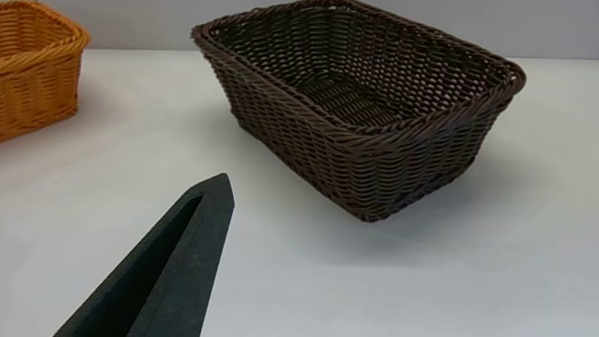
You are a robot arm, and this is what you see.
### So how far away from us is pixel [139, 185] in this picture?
about 49.6 centimetres

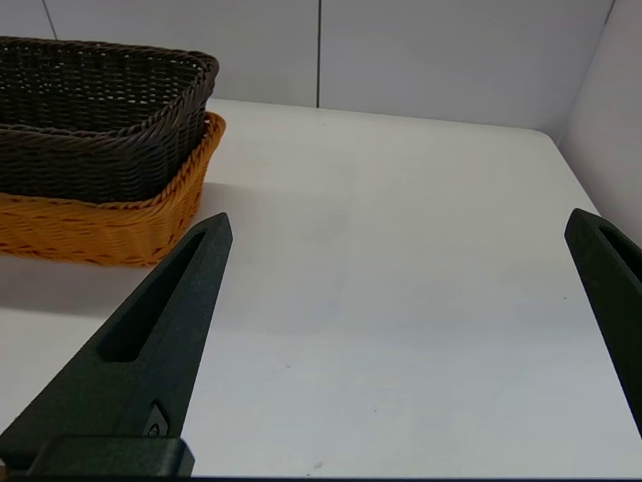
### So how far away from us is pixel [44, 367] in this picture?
about 32.6 centimetres

